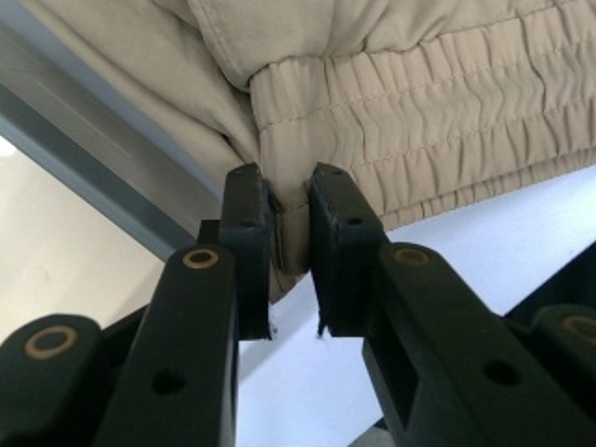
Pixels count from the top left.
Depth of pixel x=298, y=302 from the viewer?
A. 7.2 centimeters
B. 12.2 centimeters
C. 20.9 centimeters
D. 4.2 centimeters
C

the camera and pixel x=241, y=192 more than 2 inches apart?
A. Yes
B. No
A

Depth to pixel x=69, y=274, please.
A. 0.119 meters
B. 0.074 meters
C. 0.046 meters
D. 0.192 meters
D

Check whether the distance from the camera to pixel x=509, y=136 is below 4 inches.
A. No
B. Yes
A

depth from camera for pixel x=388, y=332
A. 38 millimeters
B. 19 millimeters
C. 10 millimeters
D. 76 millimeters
D

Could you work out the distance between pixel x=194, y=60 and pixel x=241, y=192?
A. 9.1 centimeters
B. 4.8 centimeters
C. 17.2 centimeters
B

